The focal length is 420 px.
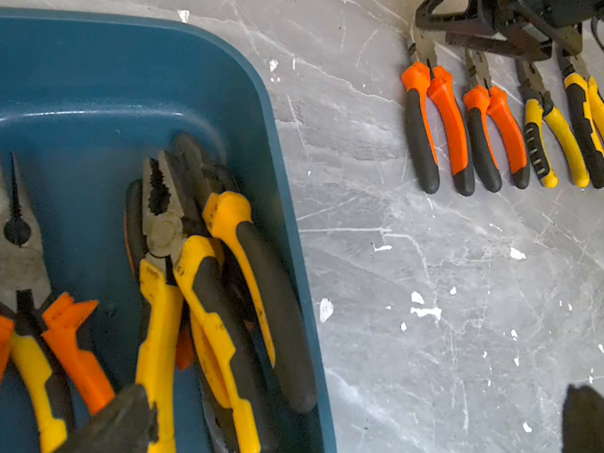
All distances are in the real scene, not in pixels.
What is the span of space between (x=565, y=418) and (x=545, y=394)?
23.7 cm

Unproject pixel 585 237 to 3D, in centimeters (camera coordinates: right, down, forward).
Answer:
(24.9, 0.9, 34.6)

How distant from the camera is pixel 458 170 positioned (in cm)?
31.6

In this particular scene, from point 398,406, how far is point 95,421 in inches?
8.10

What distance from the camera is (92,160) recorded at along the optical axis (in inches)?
9.75

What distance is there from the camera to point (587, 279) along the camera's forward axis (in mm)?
332

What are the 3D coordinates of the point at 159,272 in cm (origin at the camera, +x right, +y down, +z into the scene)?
(-6.4, 1.8, 20.9)

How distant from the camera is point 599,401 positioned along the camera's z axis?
84 mm

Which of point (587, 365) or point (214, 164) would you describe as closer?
point (214, 164)

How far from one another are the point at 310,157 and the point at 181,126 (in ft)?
0.281

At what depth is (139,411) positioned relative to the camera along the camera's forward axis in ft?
0.355

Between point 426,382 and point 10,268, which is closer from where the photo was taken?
point 10,268

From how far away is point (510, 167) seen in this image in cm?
34.3

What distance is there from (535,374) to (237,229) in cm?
23.3

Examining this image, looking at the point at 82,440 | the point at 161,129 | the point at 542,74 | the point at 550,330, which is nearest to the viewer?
the point at 82,440

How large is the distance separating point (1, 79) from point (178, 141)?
0.086m

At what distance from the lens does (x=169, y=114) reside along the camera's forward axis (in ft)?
0.872

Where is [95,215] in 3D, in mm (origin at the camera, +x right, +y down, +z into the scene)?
(-108, -8, 240)

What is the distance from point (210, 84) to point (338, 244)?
0.122m

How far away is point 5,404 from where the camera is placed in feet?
0.687

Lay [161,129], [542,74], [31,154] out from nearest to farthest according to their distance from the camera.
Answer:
[31,154] < [161,129] < [542,74]

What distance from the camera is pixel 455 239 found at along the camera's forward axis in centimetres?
30.7
